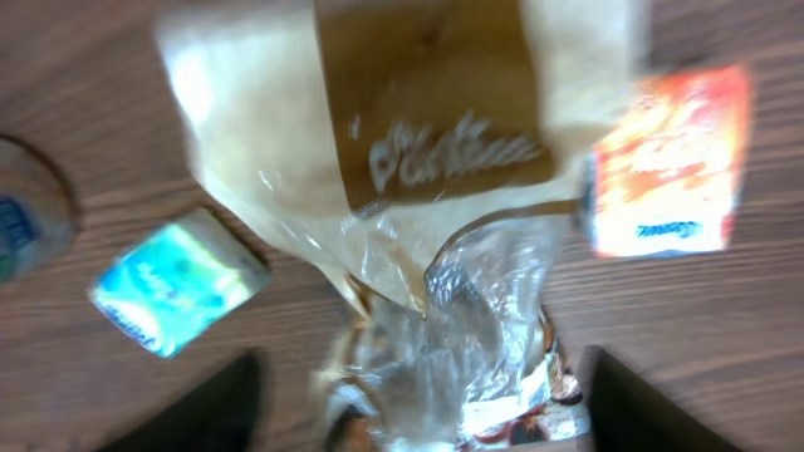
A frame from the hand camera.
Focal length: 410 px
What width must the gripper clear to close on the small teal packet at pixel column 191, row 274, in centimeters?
5.2 cm
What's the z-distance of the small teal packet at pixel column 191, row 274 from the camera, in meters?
0.191 m
